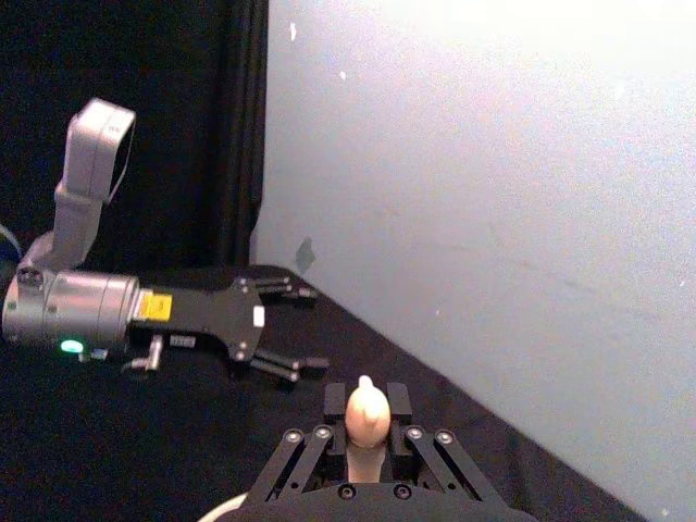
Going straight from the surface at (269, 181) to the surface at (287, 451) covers eighty-three centimetres.
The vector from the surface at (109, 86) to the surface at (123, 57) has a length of six centimetres.
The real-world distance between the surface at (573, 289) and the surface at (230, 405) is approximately thirty-six centimetres.
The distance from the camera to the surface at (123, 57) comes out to seventy-eight centimetres.
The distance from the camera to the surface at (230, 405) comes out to forty-three centimetres.
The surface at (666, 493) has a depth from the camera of thirty-seven centimetres.
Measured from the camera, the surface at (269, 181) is ninety-one centimetres away.
